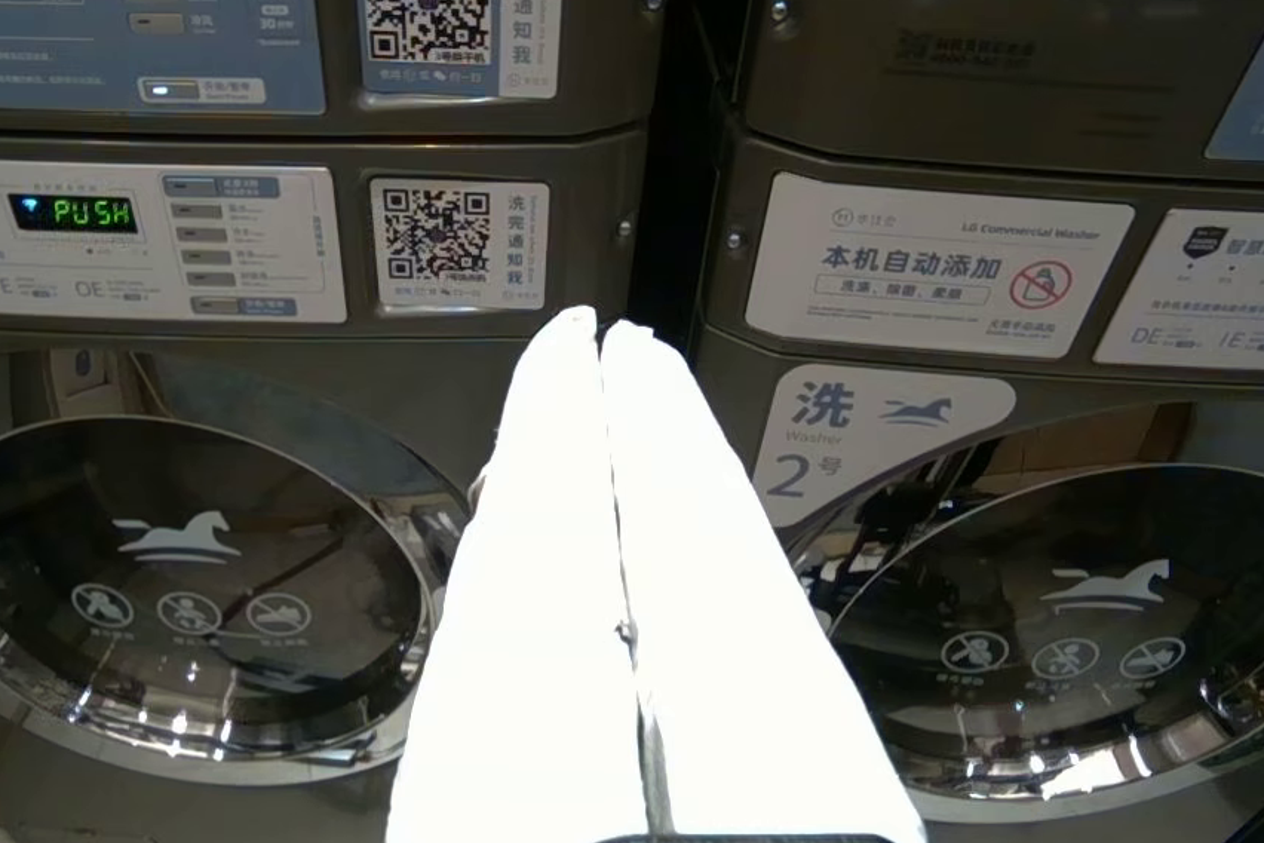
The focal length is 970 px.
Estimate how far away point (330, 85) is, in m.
0.503
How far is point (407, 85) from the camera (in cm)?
50.6
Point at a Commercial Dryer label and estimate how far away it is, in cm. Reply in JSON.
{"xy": [927, 269], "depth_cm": 55.8}
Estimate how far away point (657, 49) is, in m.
0.525
